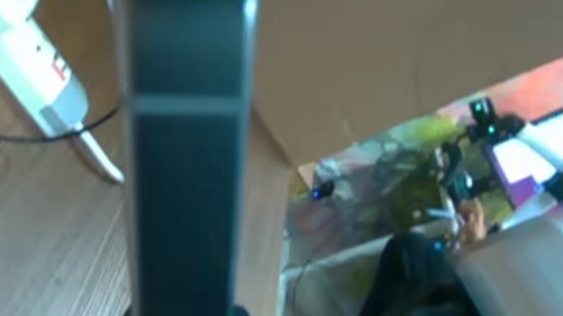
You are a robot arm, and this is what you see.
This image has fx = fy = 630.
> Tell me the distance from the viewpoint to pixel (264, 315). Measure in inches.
Looks like 29.8 inches.
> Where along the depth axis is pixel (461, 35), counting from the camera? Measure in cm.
Depth: 86.7 centimetres.
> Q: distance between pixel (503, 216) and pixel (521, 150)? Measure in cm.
Straight line: 26.0 centimetres.
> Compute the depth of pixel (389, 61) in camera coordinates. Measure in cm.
Approximately 89.7 centimetres.
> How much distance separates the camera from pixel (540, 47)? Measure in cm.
Depth: 87.1 centimetres.
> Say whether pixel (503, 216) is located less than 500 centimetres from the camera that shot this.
yes
